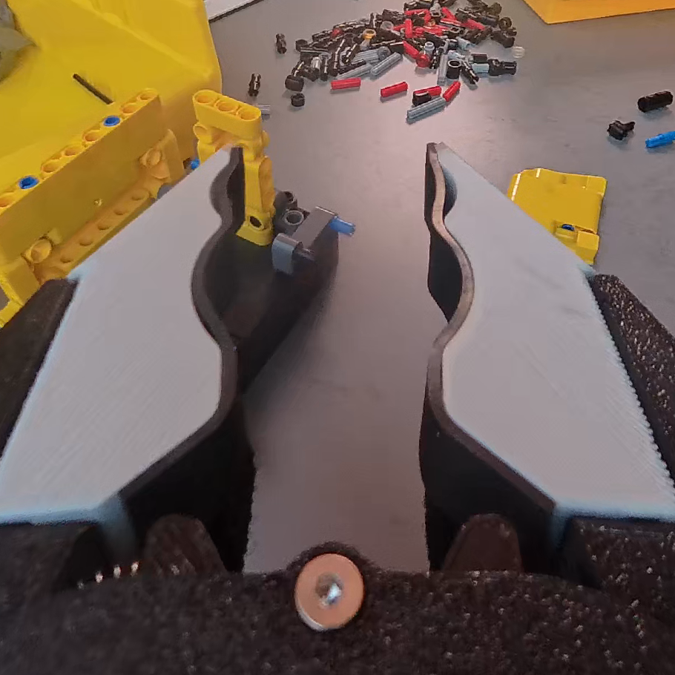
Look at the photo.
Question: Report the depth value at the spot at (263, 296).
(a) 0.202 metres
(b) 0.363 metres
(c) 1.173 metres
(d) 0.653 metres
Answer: a

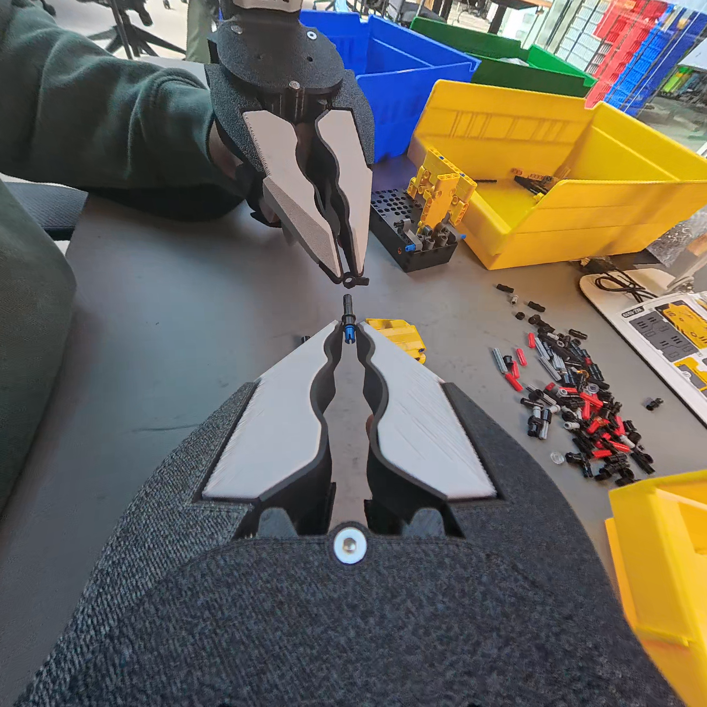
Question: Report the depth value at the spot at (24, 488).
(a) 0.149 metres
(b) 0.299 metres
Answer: a

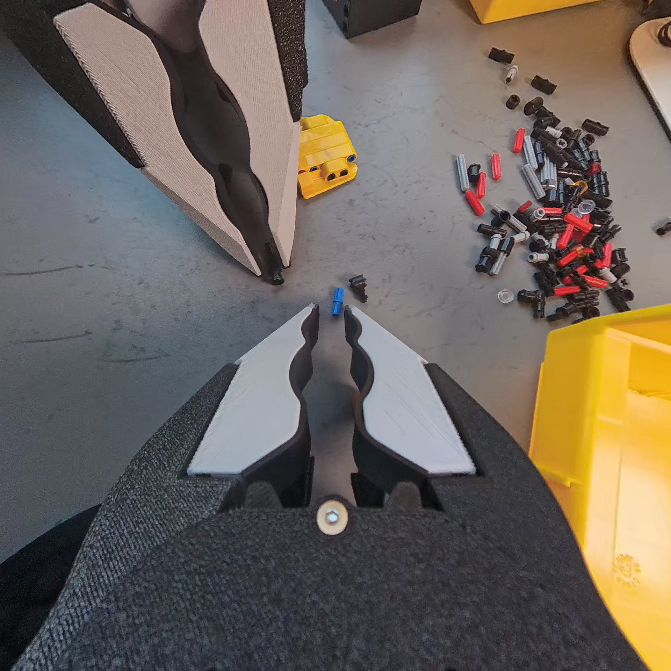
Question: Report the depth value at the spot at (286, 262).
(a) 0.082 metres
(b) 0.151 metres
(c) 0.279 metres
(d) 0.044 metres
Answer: b

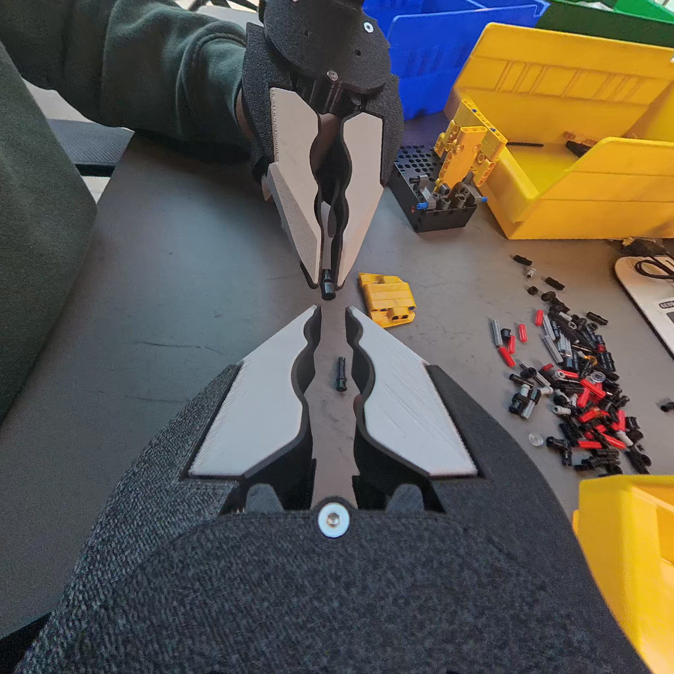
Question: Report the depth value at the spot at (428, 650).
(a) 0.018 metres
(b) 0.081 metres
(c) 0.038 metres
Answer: c

